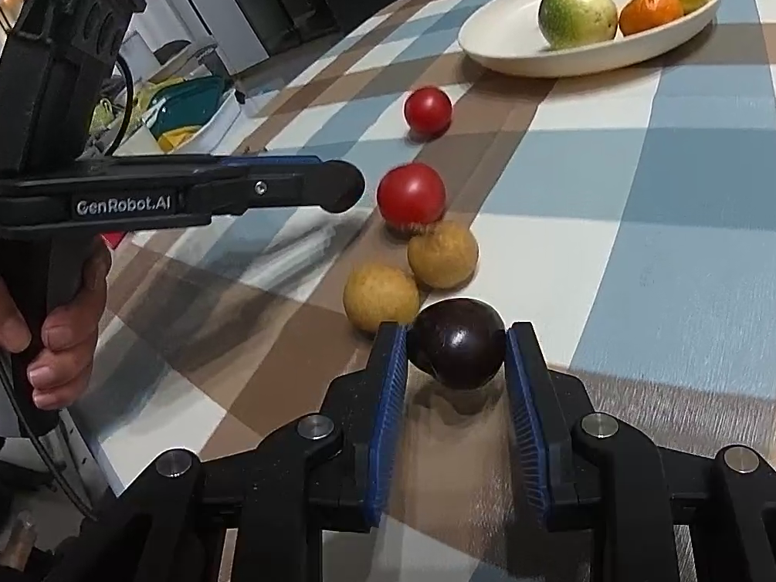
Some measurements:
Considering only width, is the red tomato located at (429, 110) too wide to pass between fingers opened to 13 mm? yes
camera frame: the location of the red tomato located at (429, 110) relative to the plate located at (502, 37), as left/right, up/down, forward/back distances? 52 mm to the left, 80 mm down and 80 mm back
